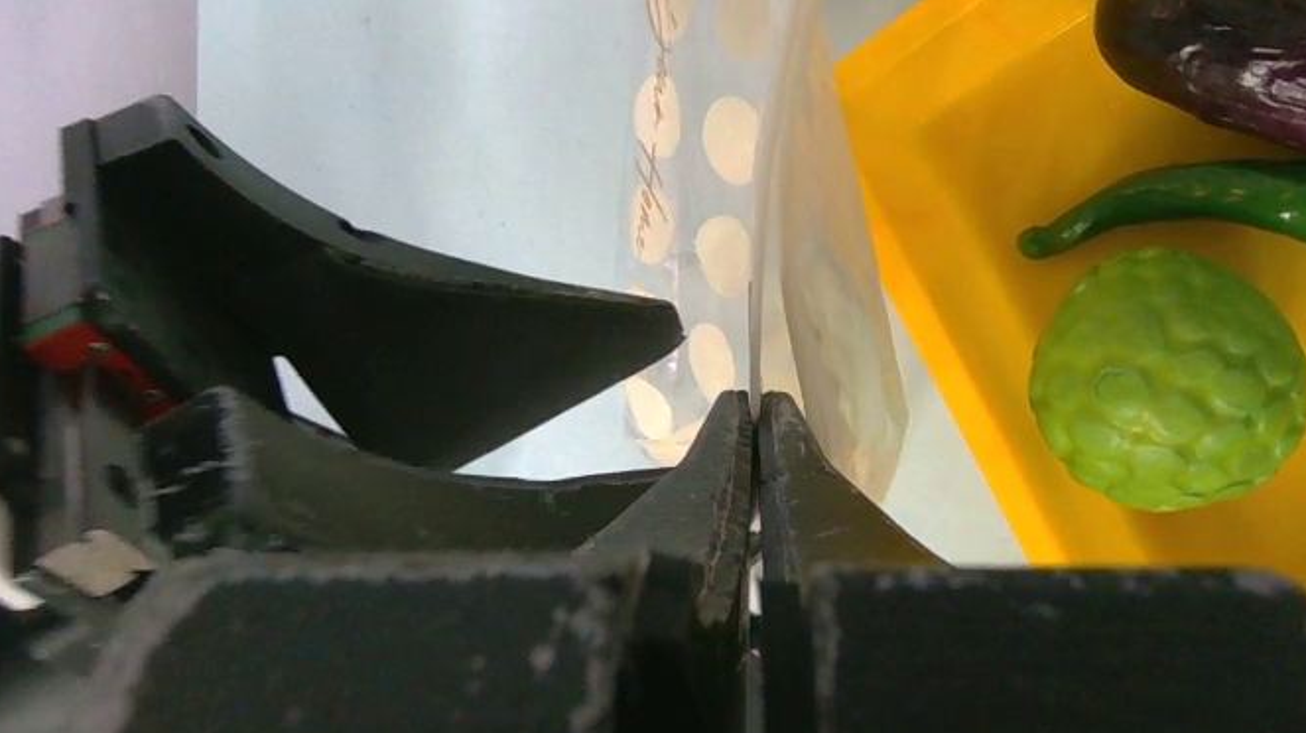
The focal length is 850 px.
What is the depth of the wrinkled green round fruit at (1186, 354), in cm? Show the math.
Actual span ≈ 6.9 cm
Opposite edges: (1115, 500), (1228, 272)
Apparent span = sqrt((1228 - 1115)^2 + (500 - 272)^2) = 254 px
Depth = focal length * actual span / apparent span = 850 * 6.9 / 254 = 23.1 cm
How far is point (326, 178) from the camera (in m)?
0.486
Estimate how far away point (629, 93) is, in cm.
37.3
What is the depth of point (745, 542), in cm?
8.7
